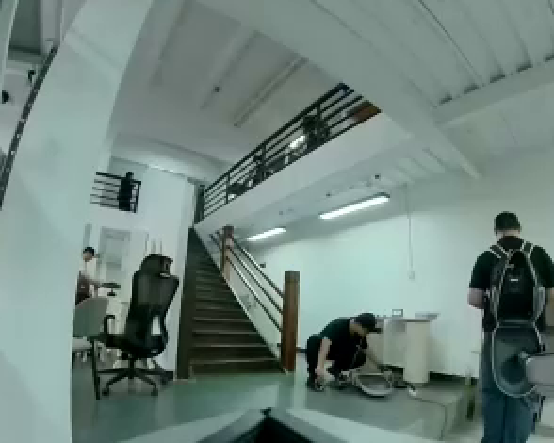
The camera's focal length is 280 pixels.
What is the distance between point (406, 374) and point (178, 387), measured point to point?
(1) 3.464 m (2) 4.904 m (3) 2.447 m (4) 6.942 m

3

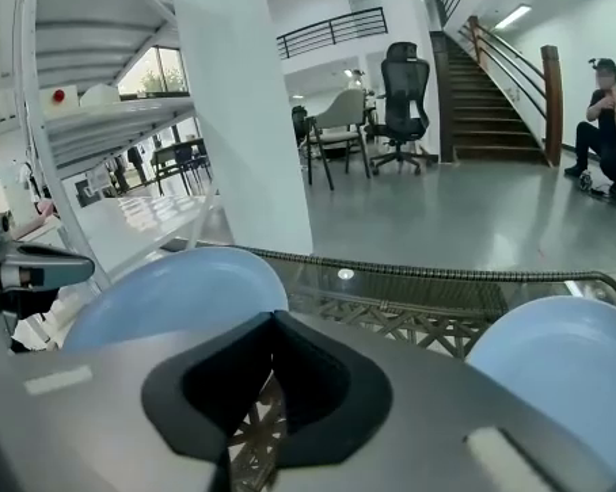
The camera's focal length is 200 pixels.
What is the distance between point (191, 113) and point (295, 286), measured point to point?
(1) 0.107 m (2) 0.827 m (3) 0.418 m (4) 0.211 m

2

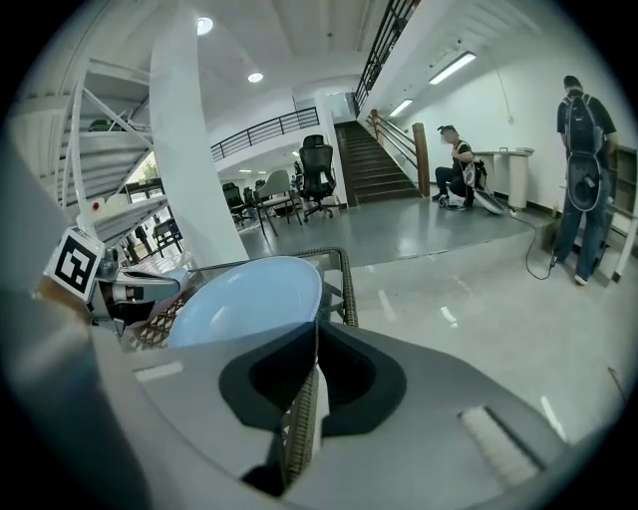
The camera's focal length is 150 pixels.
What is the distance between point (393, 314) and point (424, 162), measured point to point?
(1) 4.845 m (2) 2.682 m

2

